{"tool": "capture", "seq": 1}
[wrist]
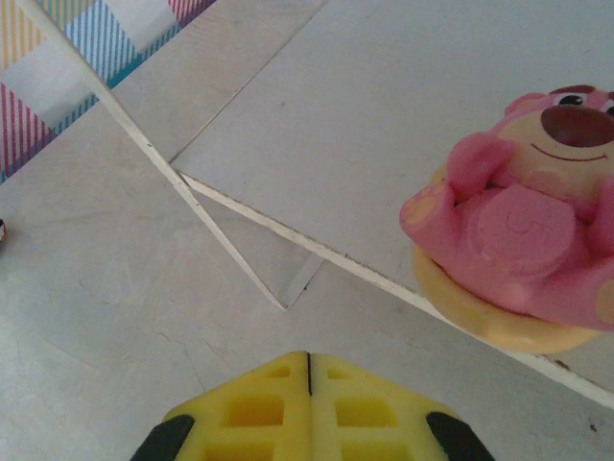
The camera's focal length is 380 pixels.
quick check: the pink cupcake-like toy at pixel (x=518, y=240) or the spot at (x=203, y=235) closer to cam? The pink cupcake-like toy at pixel (x=518, y=240).
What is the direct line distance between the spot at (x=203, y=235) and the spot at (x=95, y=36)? Approximately 15.3 in.
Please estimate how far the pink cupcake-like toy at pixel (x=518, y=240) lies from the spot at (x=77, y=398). Approximately 13.2 in.
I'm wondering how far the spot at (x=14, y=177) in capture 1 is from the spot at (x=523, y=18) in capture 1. Approximately 21.8 in.
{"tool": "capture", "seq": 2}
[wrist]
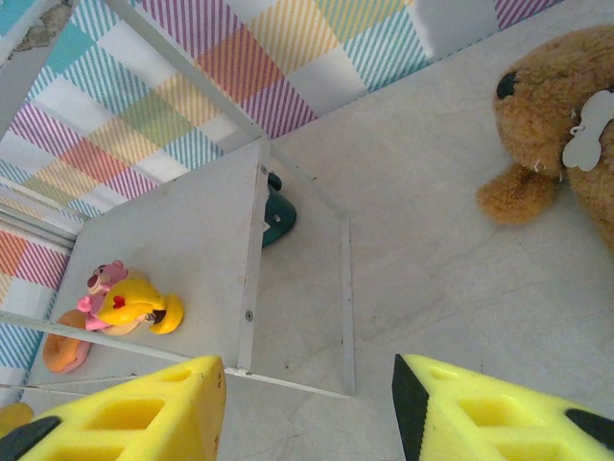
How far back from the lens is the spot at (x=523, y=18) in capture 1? Approximately 6.0 in.
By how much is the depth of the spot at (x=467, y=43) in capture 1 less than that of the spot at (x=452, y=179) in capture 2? 9.7 in.
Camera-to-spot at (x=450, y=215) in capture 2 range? Approximately 15.0 in.
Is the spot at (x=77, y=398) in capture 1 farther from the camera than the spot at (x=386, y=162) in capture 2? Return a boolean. False
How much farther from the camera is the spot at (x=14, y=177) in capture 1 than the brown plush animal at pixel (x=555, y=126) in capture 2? 7.7 in.
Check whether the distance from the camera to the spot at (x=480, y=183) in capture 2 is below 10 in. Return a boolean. False
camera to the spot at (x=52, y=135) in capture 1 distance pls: Approximately 21.1 in.
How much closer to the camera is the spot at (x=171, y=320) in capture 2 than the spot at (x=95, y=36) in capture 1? 9.8 in.
